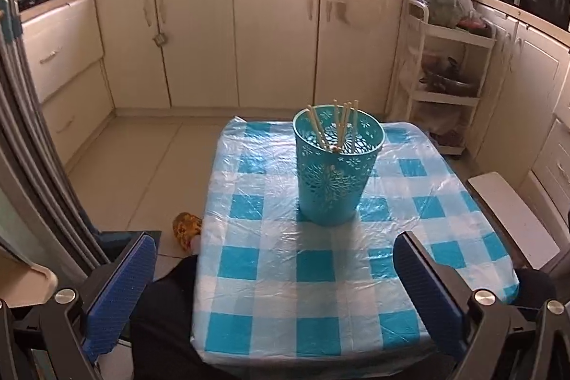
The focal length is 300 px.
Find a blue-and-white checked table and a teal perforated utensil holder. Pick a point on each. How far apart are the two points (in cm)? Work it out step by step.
Blue-and-white checked table: pixel (323, 290), depth ≈ 36.8 cm
Teal perforated utensil holder: pixel (337, 171), depth ≈ 38.2 cm
Gap in the image plane ≈ 16.6 cm
Depth gap = 38.2 - 36.8 = 1.4 cm
Straight-line distance = sqrt(gap in the image plane^2 + depth gap^2) = sqrt(16.6^2 + 1.4^2) = 16.7 cm
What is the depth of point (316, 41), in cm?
123.0
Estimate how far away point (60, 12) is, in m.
0.893
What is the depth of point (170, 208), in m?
1.043
